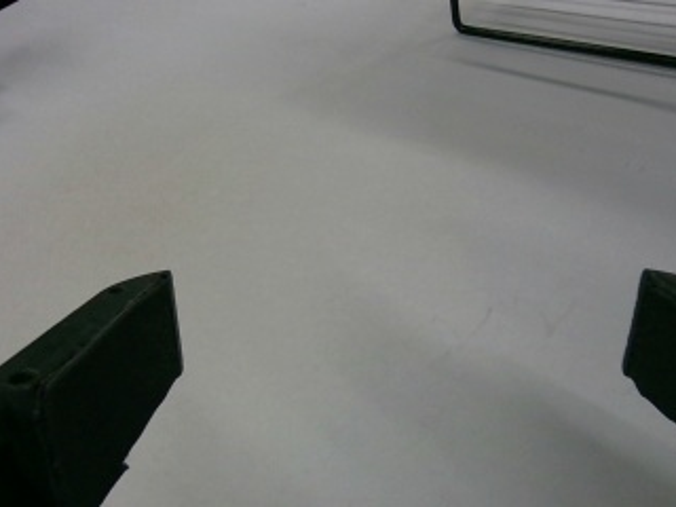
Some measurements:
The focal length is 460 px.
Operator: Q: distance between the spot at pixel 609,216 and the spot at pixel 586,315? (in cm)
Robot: Around 4.1 centimetres.
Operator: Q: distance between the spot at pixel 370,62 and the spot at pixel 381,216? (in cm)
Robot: Around 11.5 centimetres.
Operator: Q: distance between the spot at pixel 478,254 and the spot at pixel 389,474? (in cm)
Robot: Around 7.7 centimetres.
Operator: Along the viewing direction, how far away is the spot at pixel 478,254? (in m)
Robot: It's about 0.158 metres away.
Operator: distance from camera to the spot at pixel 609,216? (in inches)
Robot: 6.0 inches.
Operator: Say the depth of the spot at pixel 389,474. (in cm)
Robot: 12.3 centimetres.
